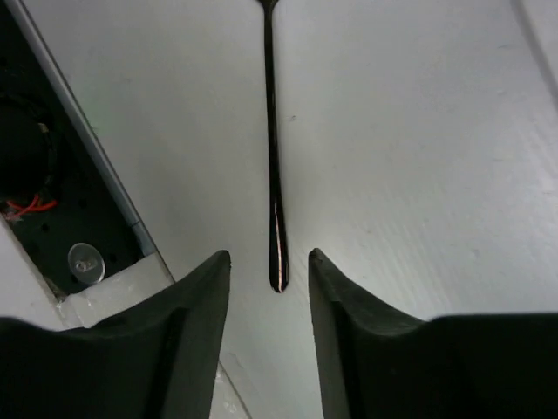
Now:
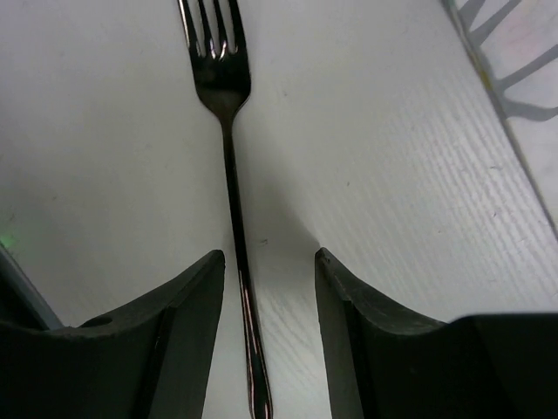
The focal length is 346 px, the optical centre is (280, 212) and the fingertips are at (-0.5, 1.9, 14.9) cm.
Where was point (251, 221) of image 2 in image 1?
[282, 104]
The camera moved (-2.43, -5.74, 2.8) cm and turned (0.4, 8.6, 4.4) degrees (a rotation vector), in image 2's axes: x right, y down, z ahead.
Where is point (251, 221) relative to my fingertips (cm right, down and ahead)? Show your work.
In image 1: (282, 104)
Lens distortion: small
With the camera's turn undone = (282, 104) rotated by (-0.4, -8.6, -4.4) degrees = (221, 108)
Parallax in y = 108 - 221 = -113 px
Pixels from centre = 108 - 212 = -104 px
Depth = (focal length * move down - pixels from centre * move ahead) / parallax = (346 * (-5.74) - (-104) * 2.8) / (-113) = (-1986.04 - (-291.2)) / (-113) = -1694.84 / (-113) = 15.0 cm
Right of the camera = (x - centre x) * depth / focal length = (251 - 280) * 15.0 / 346 = -1.3 cm
Down from the camera = (y - centre y) * depth / focal length = (221 - 212) * 15.0 / 346 = 0.4 cm
From the fingertips = (right, down, depth) - fingertips = (-1.3, 0.4, 15.0) - (-0.5, 1.9, 14.9) = (-0.8, -1.5, 0.1) cm
Between the fingers? maybe
